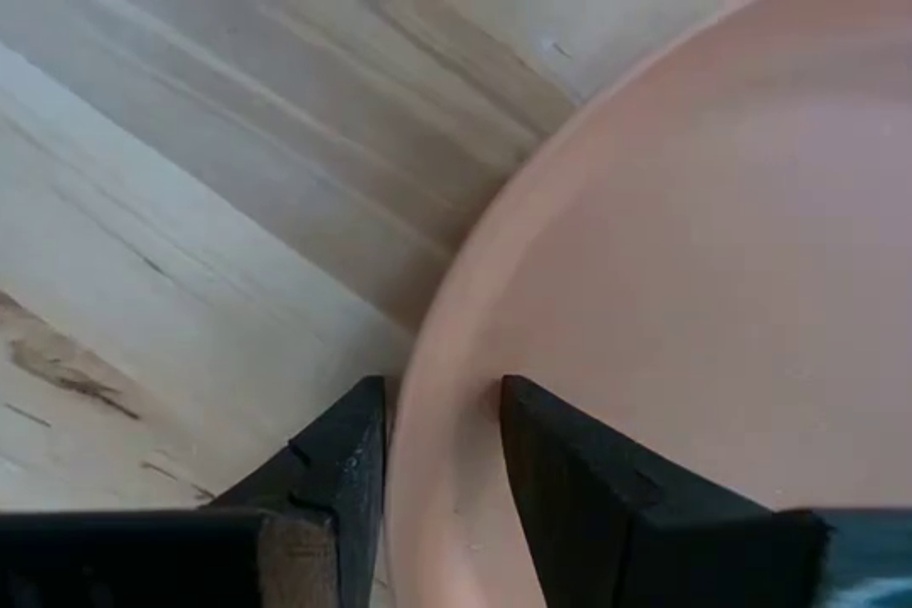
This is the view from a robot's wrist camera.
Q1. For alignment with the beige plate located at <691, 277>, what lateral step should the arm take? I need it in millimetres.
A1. Right 45 mm

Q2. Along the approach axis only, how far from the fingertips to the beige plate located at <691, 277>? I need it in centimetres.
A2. 0.5 cm

